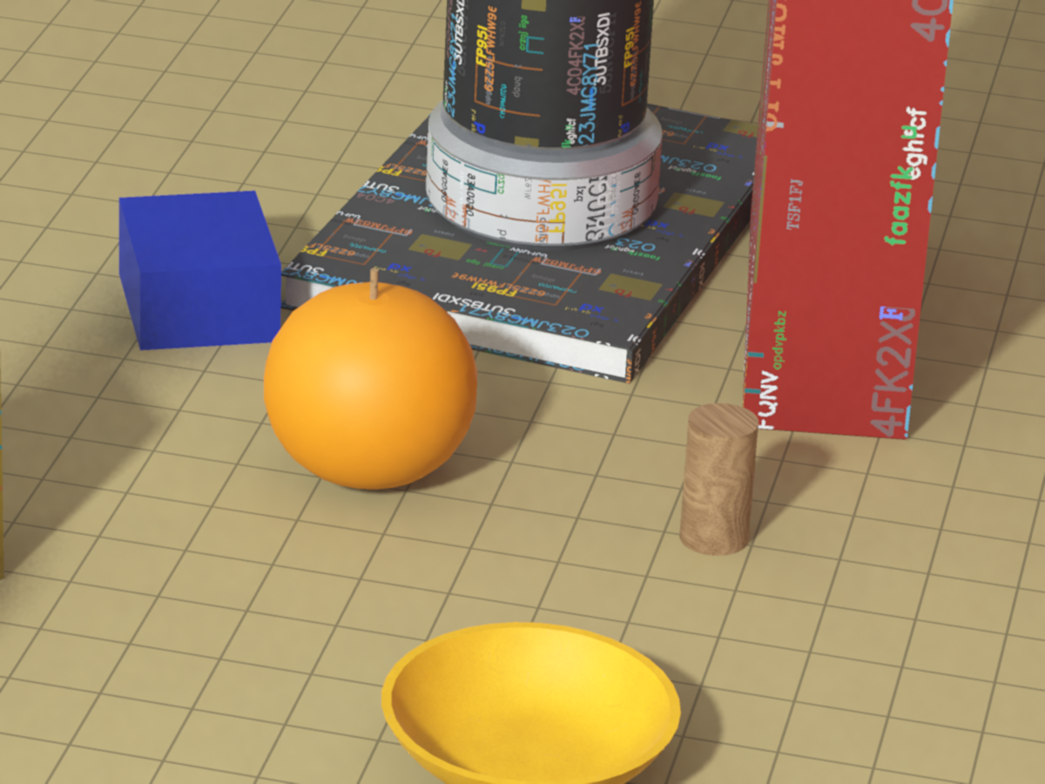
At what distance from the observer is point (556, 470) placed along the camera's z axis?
4.492ft

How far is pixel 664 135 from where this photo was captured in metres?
1.568

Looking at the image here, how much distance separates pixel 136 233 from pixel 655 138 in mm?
193

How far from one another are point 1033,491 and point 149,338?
0.309 m

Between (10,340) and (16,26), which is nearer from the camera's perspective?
(10,340)

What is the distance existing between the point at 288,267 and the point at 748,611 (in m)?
0.250

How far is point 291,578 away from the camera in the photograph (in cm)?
130.2

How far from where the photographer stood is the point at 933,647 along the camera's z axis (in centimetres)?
128.4

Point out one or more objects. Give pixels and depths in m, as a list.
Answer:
- bowl [529,706]: 1.236 m
- cylinder [718,479]: 1.312 m

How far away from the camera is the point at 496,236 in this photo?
1.475 meters

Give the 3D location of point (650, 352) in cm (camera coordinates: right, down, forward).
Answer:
(4.5, -1.4, 144.2)

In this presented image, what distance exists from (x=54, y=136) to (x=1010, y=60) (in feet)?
1.292

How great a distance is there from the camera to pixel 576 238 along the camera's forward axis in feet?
4.836

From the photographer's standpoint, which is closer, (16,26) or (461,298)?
(461,298)

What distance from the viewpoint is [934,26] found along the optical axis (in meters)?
1.324

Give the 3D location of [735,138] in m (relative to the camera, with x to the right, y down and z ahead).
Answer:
(0.081, -0.096, 1.569)

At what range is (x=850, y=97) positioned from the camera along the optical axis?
1338 millimetres

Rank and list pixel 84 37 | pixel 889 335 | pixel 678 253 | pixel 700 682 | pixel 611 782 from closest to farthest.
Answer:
1. pixel 611 782
2. pixel 700 682
3. pixel 889 335
4. pixel 678 253
5. pixel 84 37
